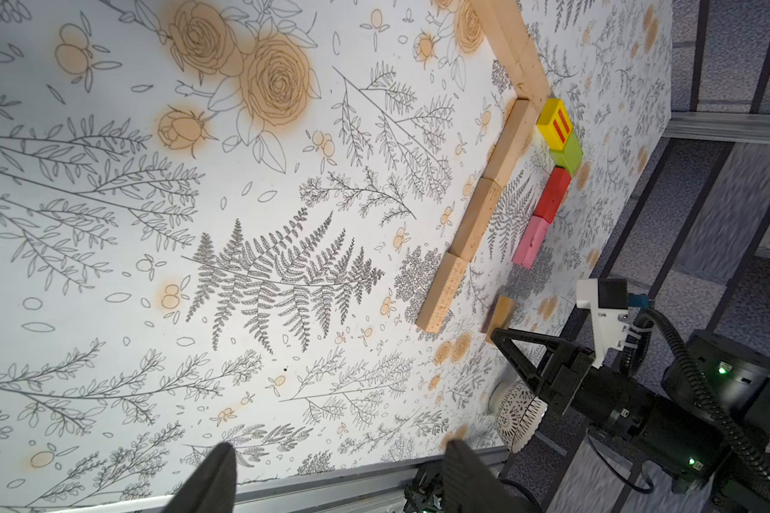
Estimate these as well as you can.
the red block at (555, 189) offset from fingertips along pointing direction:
35.5 cm
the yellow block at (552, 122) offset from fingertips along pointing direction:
32.1 cm
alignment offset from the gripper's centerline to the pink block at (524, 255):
23.7 cm to the right, 10.5 cm down
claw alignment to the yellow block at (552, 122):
22.6 cm to the right, 4.3 cm up
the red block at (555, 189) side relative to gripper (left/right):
Right
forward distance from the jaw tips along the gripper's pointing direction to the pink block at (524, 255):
32.8 cm
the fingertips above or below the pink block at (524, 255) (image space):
Below
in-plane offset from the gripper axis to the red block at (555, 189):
27.1 cm to the right, 3.3 cm down
